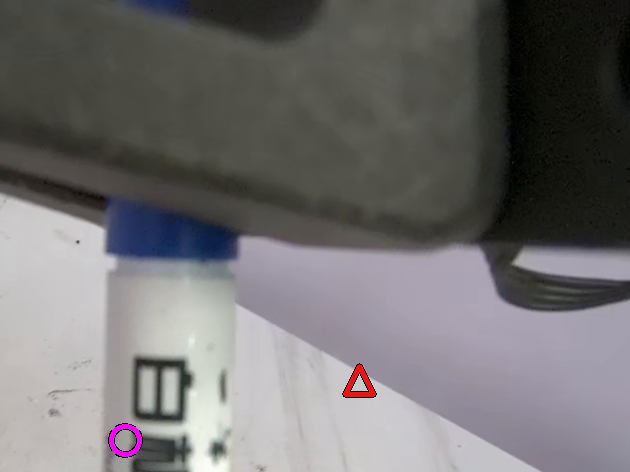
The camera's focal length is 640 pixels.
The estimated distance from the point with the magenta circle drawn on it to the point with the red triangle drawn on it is 54.7 cm.
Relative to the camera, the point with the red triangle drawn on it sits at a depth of 59.2 cm.
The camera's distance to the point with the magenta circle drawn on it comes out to 5.7 cm.
